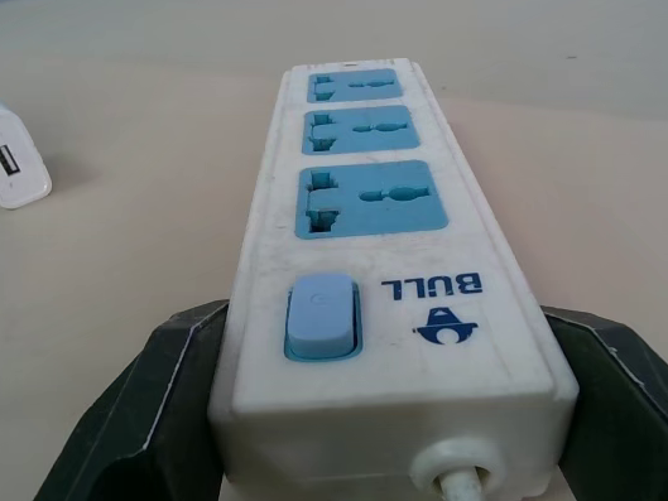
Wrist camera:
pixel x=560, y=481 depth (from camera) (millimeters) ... 89
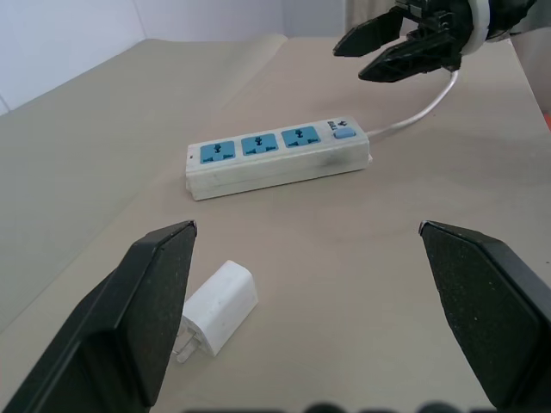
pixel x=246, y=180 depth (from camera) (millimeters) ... 324
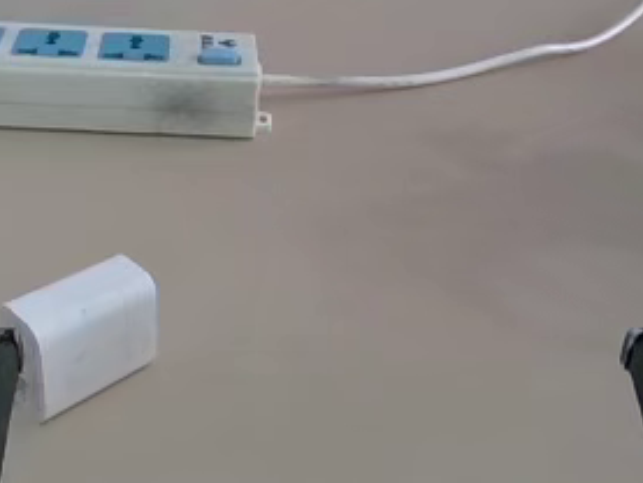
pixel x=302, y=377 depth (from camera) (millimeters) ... 306
